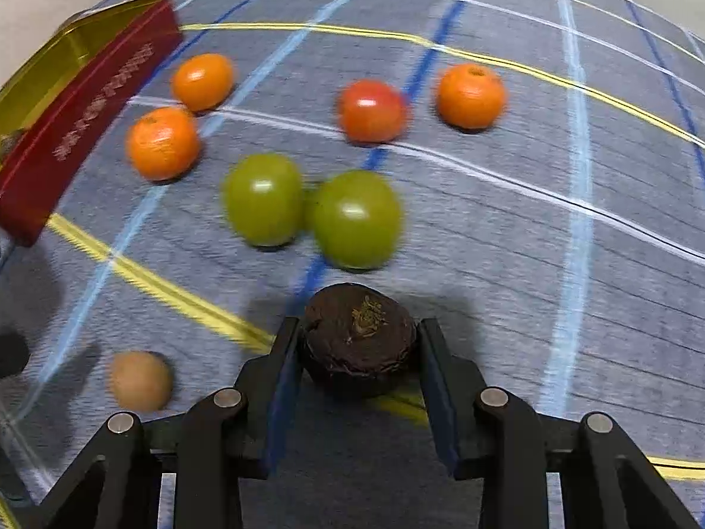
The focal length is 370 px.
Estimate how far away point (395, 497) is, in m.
0.098
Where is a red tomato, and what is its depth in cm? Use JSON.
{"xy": [373, 110], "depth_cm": 16.1}
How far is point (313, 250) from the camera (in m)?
0.149
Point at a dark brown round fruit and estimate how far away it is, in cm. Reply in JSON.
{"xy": [359, 345], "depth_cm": 10.2}
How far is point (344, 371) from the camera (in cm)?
9.8
